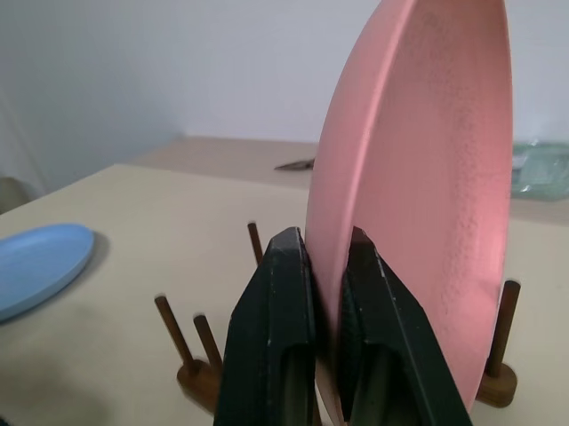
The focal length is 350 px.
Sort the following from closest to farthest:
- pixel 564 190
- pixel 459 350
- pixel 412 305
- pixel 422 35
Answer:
pixel 412 305 < pixel 422 35 < pixel 459 350 < pixel 564 190

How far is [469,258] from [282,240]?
160 mm

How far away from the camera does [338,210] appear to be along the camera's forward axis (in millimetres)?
67

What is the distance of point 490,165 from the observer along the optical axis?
191 millimetres

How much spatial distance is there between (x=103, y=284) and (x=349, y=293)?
0.411m

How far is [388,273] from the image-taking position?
0.225 feet

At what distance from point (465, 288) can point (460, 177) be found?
0.204 feet

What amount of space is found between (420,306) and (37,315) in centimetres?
43.7

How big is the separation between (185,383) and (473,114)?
0.836 ft

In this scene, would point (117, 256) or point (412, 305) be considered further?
point (117, 256)

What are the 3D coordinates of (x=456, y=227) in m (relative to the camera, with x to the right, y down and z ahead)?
(0.098, 0.008, 0.193)

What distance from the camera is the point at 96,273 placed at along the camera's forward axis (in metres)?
0.431

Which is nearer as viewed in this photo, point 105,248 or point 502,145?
point 502,145

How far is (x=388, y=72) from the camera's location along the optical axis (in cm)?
6.6

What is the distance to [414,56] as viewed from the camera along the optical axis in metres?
0.132

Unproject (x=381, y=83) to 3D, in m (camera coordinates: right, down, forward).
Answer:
(0.019, -0.024, 0.065)

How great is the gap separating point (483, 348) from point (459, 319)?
17 millimetres

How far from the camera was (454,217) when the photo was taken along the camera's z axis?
0.191m

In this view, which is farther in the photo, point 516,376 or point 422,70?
point 516,376

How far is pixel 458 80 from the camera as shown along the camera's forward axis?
0.162m

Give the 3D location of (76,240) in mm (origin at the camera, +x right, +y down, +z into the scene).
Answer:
(-287, 40, 491)

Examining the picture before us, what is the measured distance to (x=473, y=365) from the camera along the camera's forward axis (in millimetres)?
174

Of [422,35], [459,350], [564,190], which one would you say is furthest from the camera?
[564,190]
